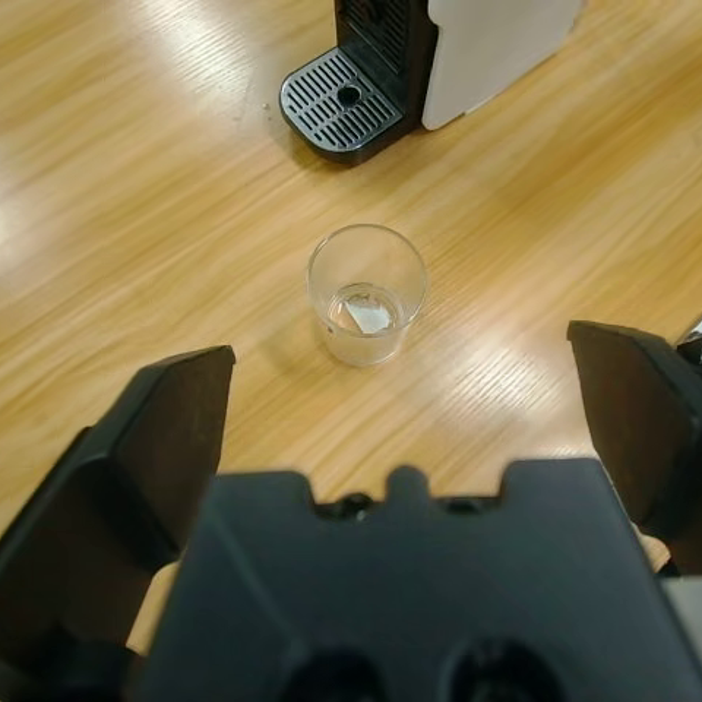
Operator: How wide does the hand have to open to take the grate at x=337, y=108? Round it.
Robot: 8 cm.
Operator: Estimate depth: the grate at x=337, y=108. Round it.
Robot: 34 cm.
